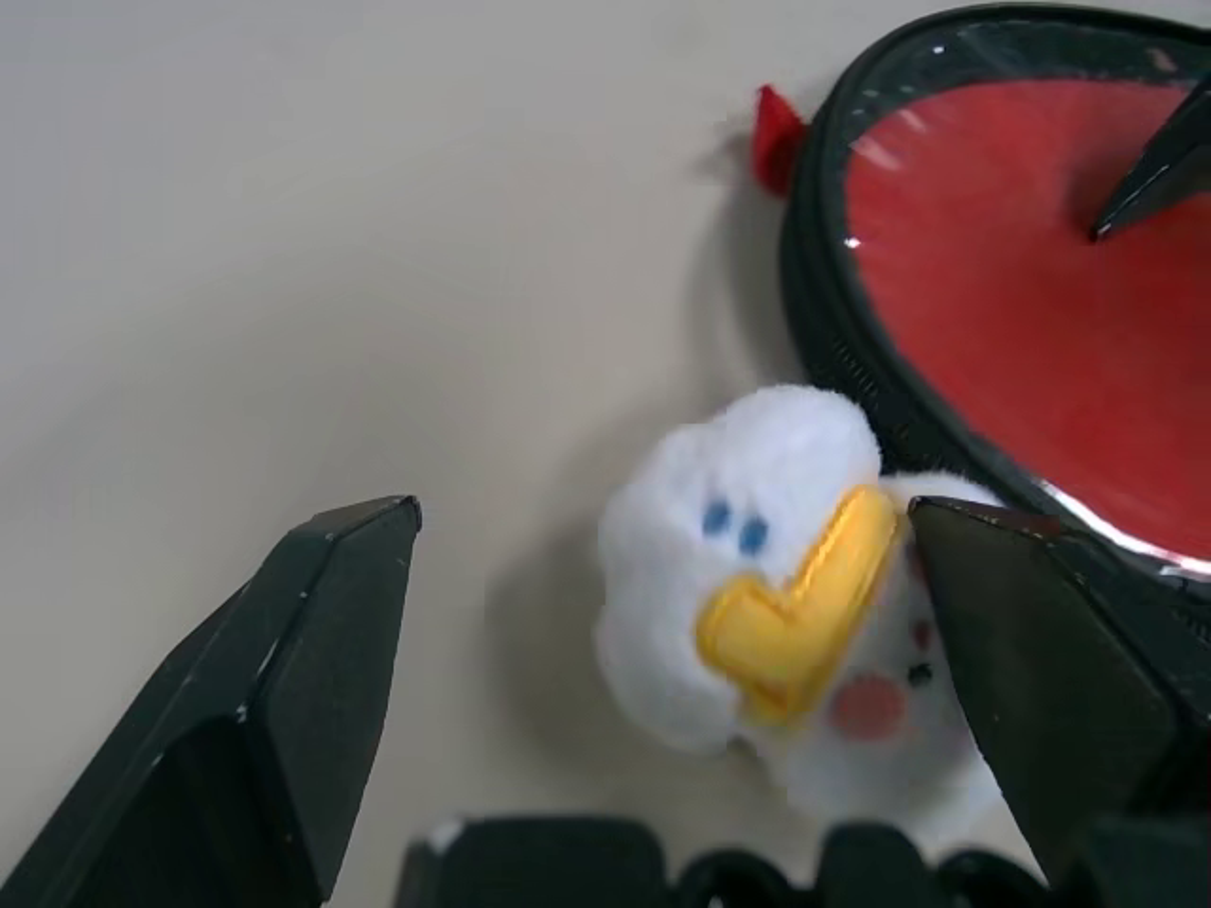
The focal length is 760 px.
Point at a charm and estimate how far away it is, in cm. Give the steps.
Location: (776, 570)
Edges: (797, 384), (797, 806)
Size in pixels = 806 - 384 = 422 px
Real size ~ 6.0 cm
Distance from the camera = focal length * real size / size in pixels = 760 * 6.0 / 422 = 10.8 cm
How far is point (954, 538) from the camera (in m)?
0.095
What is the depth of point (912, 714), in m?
0.098
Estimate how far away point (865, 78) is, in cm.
17.3
